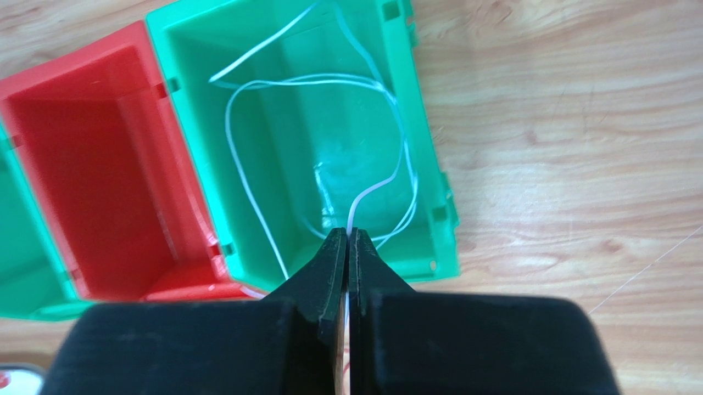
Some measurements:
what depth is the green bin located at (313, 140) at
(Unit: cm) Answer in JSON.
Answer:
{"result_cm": 24.4}
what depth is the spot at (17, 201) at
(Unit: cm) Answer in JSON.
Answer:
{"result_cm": 30.0}
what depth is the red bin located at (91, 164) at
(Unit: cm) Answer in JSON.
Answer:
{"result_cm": 24.5}
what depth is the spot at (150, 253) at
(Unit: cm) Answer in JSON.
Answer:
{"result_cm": 27.8}
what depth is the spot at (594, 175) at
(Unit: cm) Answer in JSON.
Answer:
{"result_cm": 20.9}
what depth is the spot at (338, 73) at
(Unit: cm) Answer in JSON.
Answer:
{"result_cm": 22.9}
